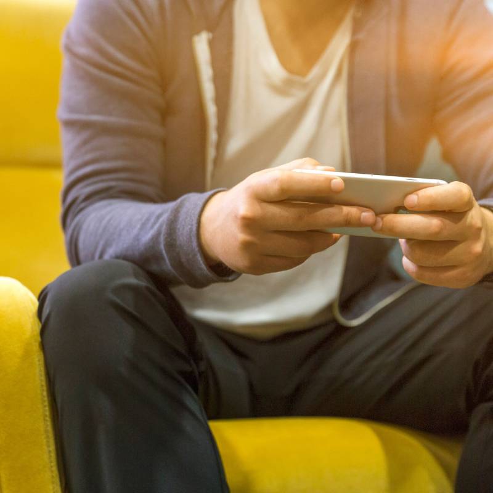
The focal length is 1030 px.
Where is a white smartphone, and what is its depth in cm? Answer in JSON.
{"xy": [371, 195], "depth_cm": 94.1}
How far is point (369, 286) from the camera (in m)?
1.296
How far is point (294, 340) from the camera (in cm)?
123.1
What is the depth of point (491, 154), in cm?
124.0
